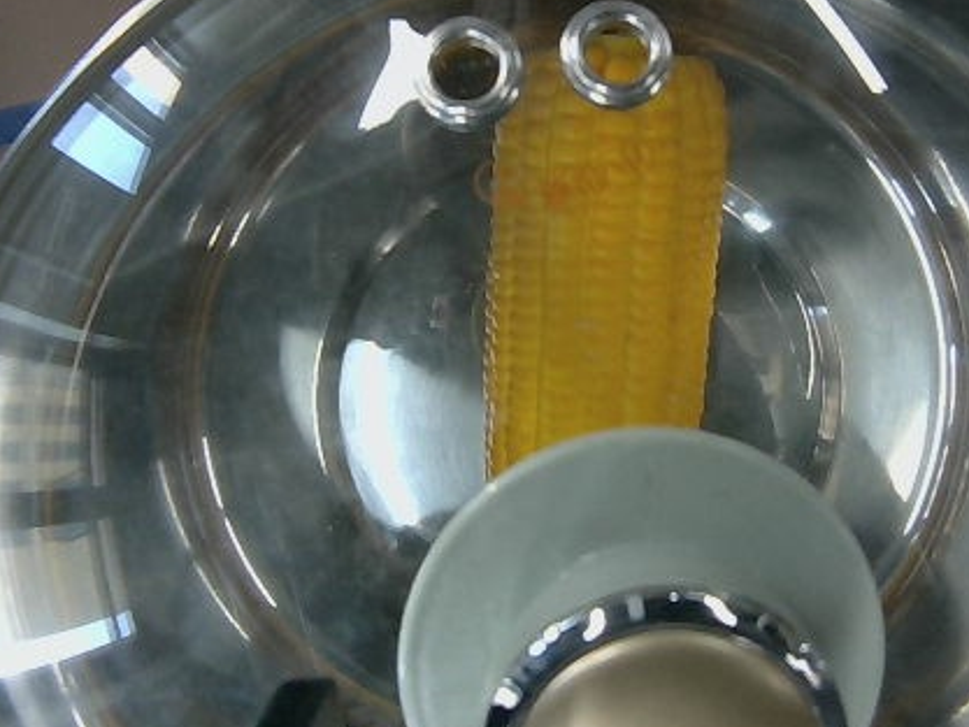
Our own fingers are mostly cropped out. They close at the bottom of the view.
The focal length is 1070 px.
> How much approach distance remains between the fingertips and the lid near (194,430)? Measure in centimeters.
7.6 centimeters
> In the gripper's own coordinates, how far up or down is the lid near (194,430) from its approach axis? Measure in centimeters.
Up: 2.3 centimeters
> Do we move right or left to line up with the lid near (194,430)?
Left
